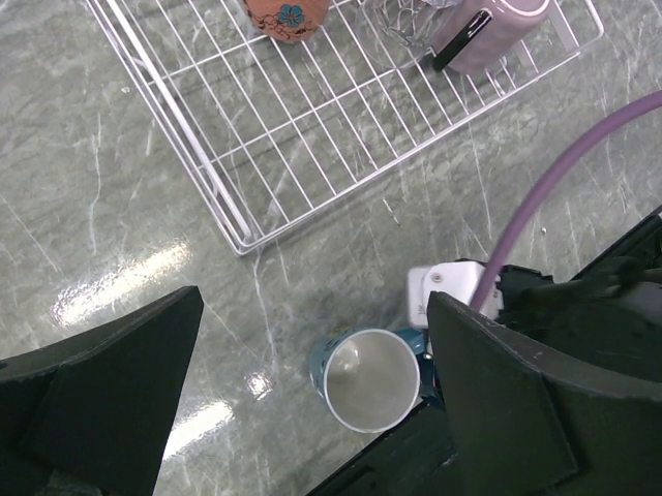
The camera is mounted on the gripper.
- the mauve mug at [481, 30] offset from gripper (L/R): 0.146 m right
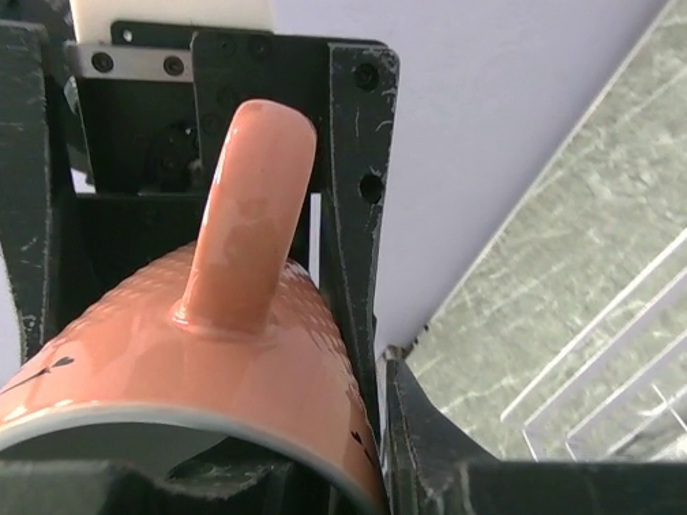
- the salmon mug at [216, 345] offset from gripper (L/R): 0.022 m left
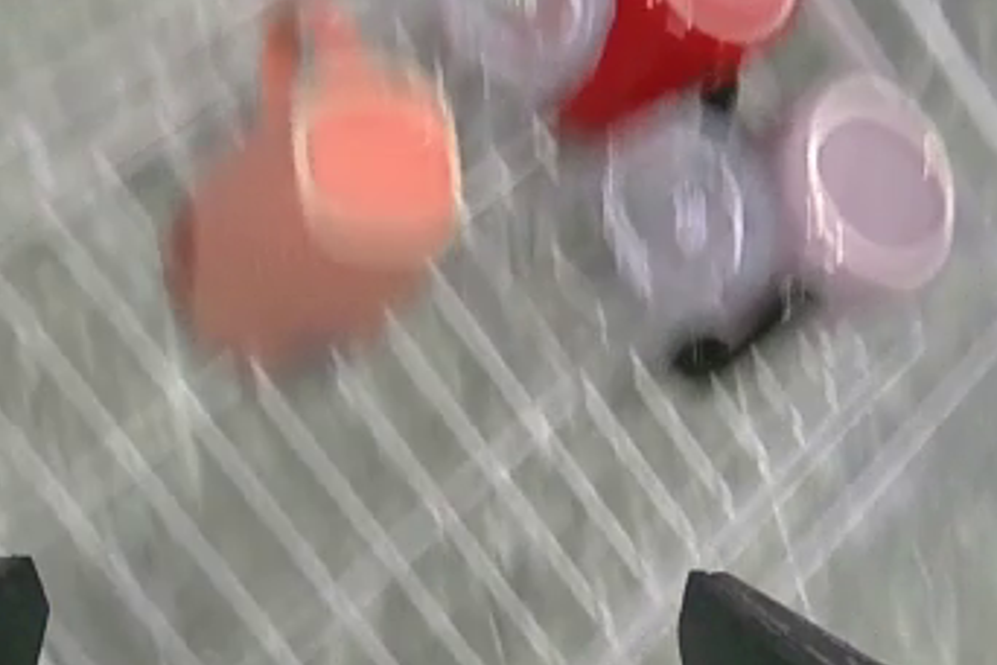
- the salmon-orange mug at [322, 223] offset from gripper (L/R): 0.019 m left
